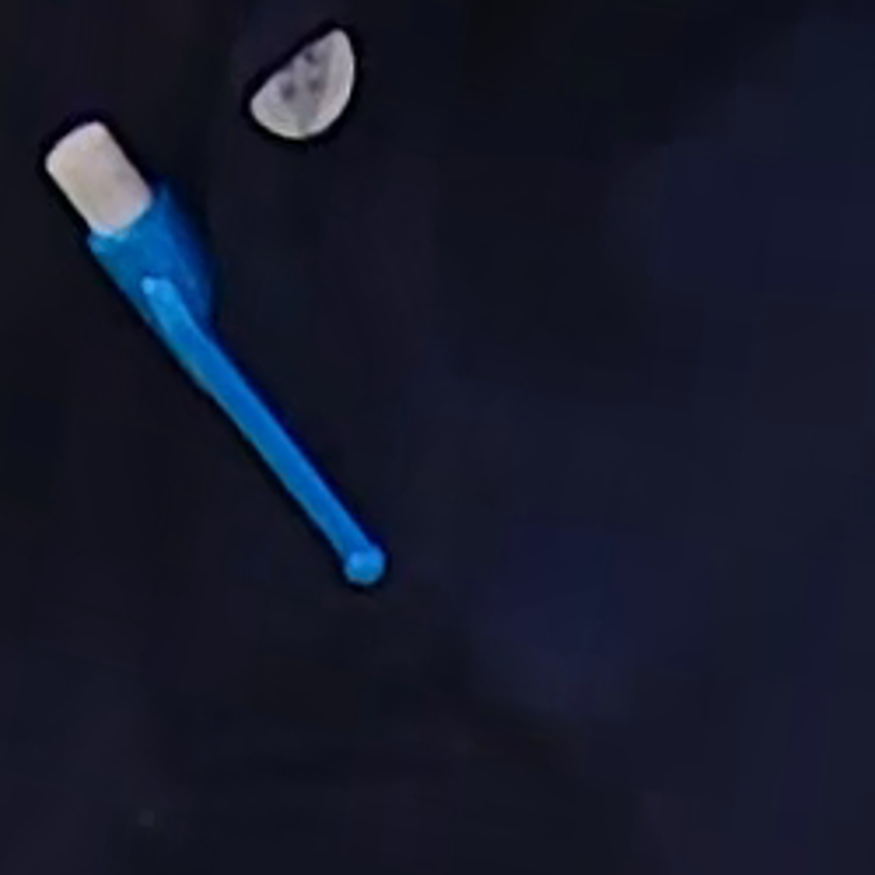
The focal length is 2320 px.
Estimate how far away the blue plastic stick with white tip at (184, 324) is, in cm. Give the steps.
Edge pixels: (61, 136), (387, 570)
Physical span: about 5.3 cm
Apparent span = sqrt((387 - 61)^2 + (570 - 136)^2) = 543 px
Distance = focal length * physical span / apparent span = 2320 * 5.3 / 543 = 22.6 cm
